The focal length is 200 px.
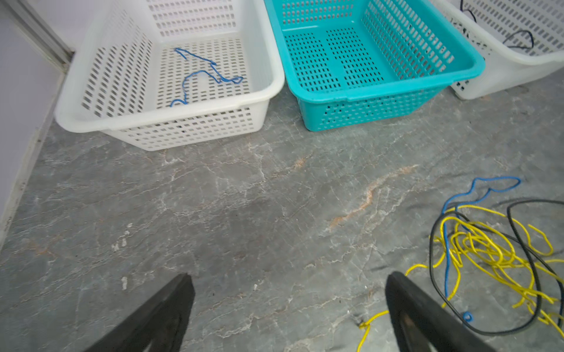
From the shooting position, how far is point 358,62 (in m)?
0.41

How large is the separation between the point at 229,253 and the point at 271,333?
0.319 feet

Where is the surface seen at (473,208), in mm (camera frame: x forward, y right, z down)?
(283, 268, 47)

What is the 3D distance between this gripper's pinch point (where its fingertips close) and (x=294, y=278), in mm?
167

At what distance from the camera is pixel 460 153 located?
32.2 cm

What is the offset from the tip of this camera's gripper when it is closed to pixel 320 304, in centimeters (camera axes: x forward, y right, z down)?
(13.9, 4.2, 9.3)

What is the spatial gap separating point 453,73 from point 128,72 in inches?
19.10

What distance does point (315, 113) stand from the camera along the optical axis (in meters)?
0.28

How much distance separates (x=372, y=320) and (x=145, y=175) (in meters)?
0.36

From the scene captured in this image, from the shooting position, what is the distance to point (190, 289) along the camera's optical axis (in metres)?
0.10

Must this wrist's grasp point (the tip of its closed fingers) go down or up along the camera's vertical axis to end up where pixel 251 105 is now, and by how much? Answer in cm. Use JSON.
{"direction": "up", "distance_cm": 13.3}

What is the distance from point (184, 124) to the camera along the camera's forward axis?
0.864 feet

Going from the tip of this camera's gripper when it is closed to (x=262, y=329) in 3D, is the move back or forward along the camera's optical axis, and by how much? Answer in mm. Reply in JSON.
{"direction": "forward", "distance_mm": 129}

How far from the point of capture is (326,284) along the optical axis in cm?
24.2

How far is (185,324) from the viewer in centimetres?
9.2

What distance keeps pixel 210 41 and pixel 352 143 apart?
0.38 metres

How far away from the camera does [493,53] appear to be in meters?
0.28

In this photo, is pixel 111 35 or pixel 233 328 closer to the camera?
pixel 233 328

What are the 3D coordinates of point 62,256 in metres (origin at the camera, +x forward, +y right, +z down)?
(0.257, -0.289, 0.101)

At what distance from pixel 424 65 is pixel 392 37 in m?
0.10

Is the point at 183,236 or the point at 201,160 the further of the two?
the point at 201,160

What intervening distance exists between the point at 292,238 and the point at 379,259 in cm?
11.3

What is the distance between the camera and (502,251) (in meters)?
0.26

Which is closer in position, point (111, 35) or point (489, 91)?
point (111, 35)

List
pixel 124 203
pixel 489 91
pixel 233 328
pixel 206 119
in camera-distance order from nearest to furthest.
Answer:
pixel 233 328
pixel 206 119
pixel 124 203
pixel 489 91

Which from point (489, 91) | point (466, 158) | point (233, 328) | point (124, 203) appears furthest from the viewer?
point (489, 91)

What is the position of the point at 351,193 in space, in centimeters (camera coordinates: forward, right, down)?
(29.3, 9.7, 2.8)
